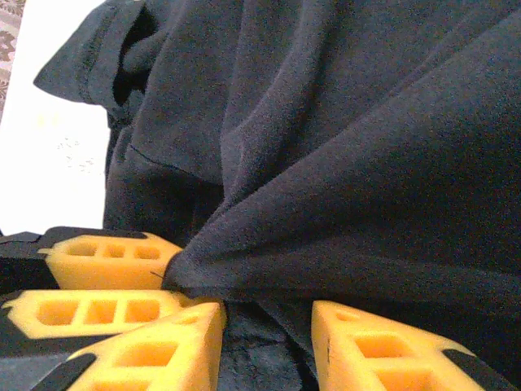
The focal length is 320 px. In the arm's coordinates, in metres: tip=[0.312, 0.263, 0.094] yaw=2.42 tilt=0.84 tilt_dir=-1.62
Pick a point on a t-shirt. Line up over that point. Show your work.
T-shirt: pixel (369, 189)
Spot straight below the gripper: (276, 313)
Error right in the image ≈ 0.029 m
Error up in the image ≈ 0.036 m
Image right, in the arm's axes = (cos(yaw), sin(yaw)) = (cos(2.42), sin(2.42)) = (-0.751, 0.661)
Image up, in the arm's axes = (-sin(yaw), cos(yaw)) = (-0.661, -0.751)
Move = error right × image right + error up × image up = 0.029 × (-0.751, 0.661) + 0.036 × (-0.661, -0.751) = (-0.046, -0.008) m
Goal = tip + move = (0.312, 0.263) + (-0.046, -0.008) = (0.266, 0.255) m
Length of the move = √((-0.046)² + (-0.008)²) = 0.047 m
Lined up already (within 0.02 m)? 0.047 ≥ 0.02, so no
